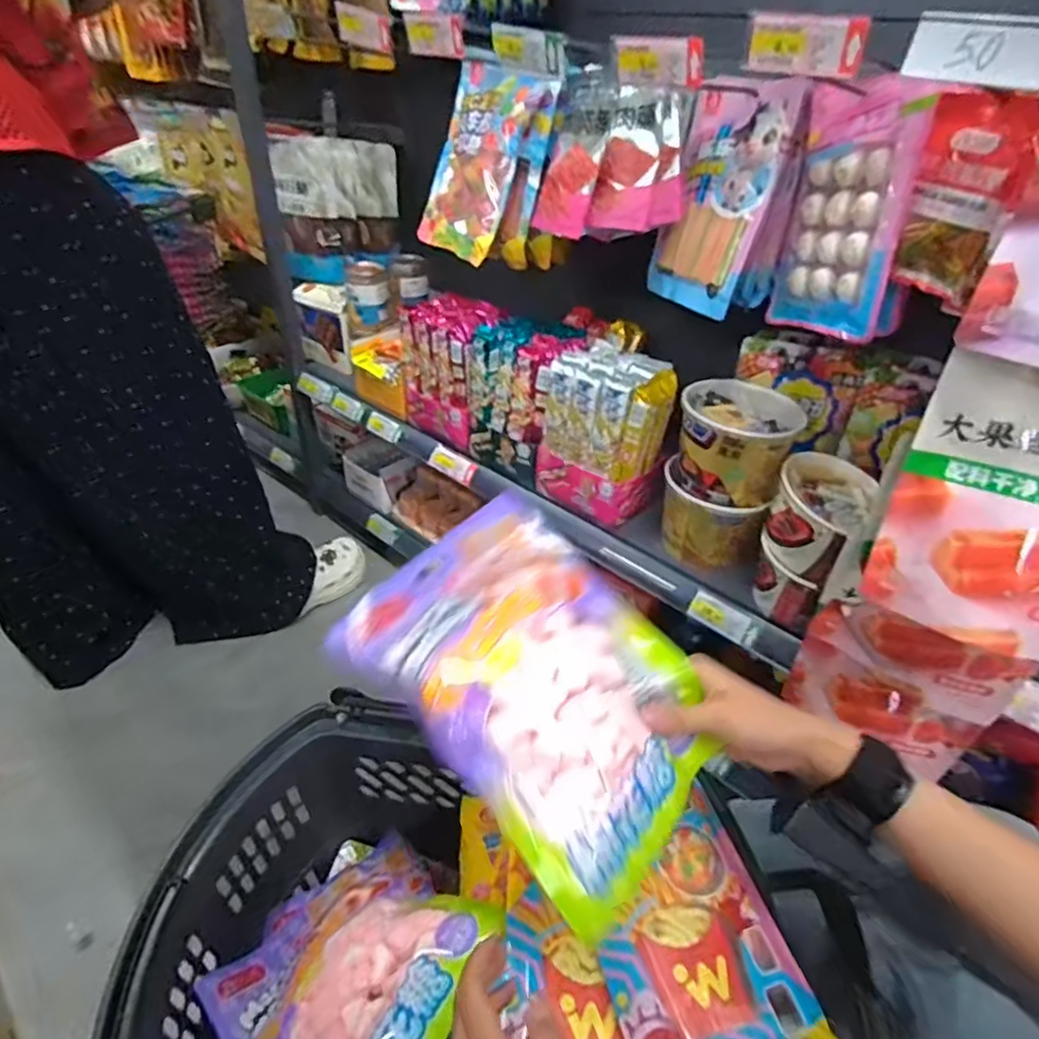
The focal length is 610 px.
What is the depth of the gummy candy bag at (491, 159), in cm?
90.8
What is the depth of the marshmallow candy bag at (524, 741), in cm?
40.7
